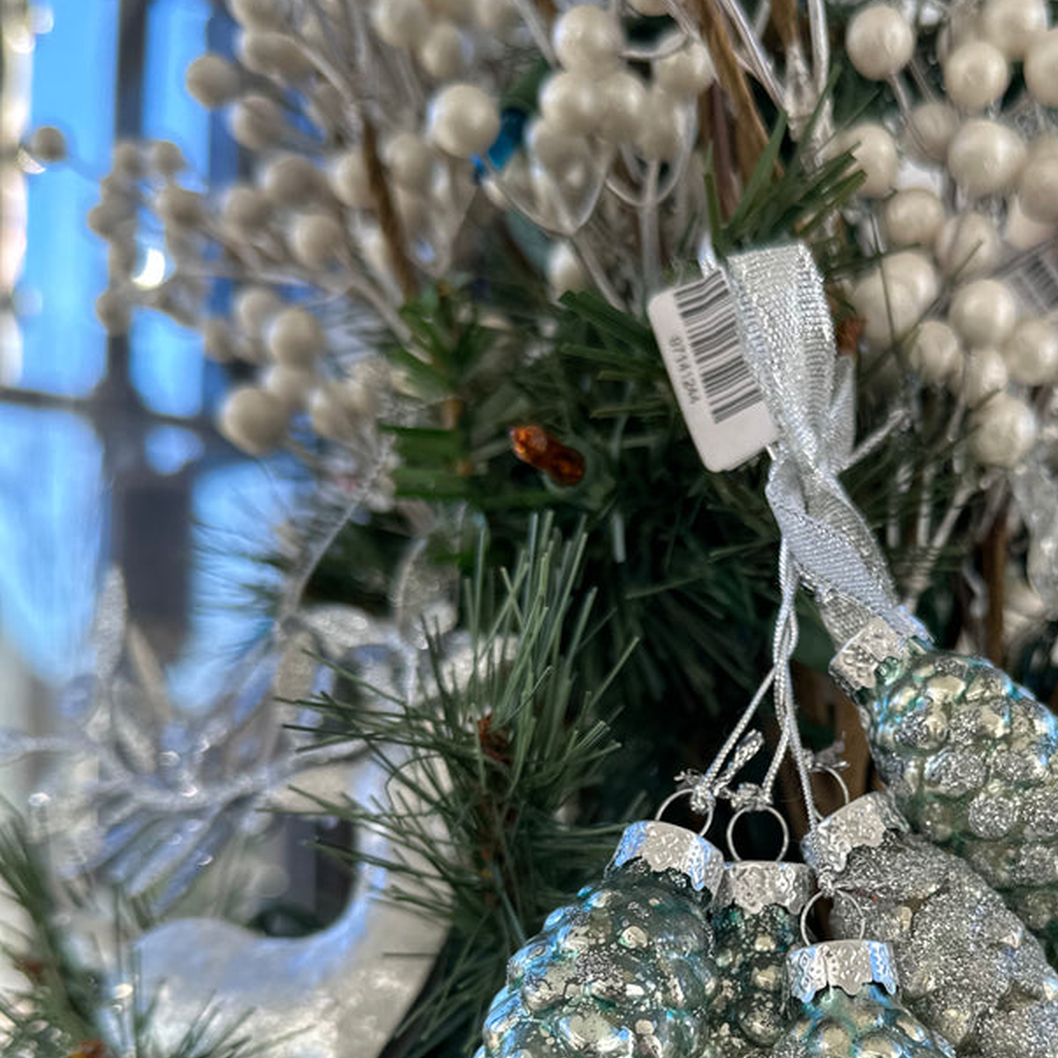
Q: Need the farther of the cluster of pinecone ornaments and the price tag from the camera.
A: The price tag.
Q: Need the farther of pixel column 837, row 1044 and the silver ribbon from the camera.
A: The silver ribbon.
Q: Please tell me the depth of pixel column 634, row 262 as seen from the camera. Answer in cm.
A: Approx. 41.2cm.
